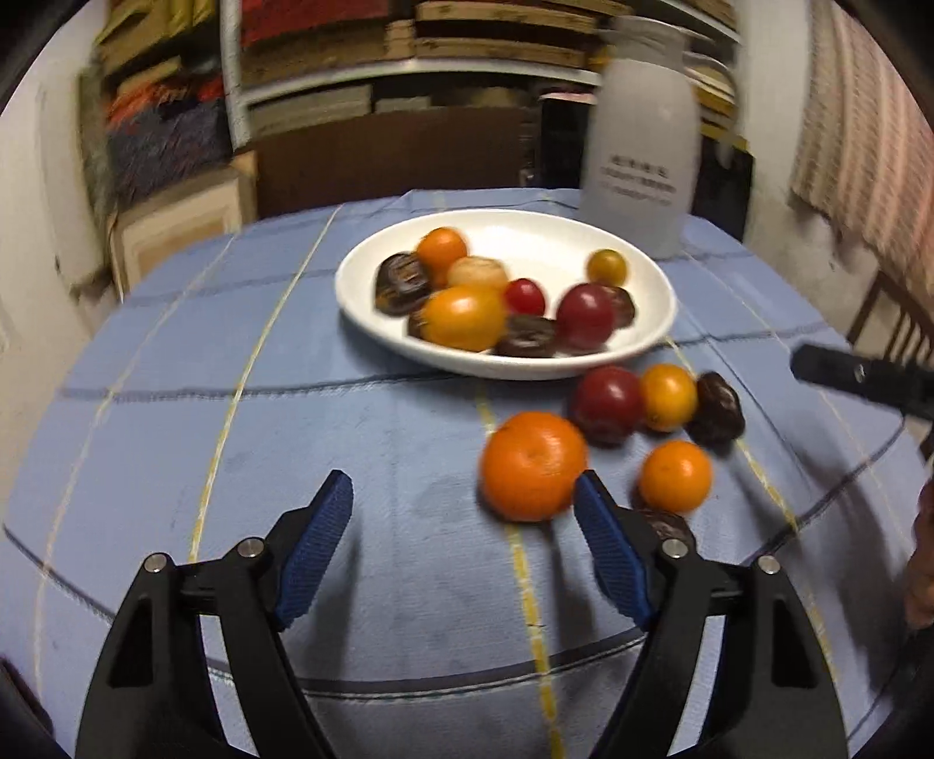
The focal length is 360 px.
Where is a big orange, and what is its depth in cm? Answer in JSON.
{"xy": [533, 465], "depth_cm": 13.2}
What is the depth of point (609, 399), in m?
0.158
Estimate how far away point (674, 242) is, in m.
0.348
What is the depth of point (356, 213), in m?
0.456
